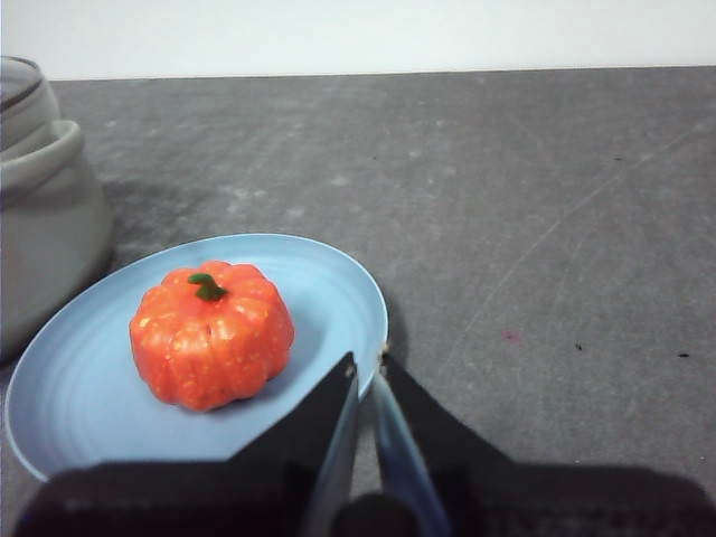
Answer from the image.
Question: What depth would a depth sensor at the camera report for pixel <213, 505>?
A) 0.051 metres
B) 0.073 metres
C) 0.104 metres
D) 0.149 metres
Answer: A

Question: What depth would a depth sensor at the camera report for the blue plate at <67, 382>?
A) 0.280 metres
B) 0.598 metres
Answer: A

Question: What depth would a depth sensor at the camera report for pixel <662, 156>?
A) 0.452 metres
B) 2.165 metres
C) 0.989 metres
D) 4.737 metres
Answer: A

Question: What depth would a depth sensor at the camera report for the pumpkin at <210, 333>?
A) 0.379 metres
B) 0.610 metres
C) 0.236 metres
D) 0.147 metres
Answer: C

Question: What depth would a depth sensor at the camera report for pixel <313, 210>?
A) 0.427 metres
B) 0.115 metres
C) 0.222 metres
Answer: A

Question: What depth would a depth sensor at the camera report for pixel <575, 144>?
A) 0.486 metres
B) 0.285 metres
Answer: A

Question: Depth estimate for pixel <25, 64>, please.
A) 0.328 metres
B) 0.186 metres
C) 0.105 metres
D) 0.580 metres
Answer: A

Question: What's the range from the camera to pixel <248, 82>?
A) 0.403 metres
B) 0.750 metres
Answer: B

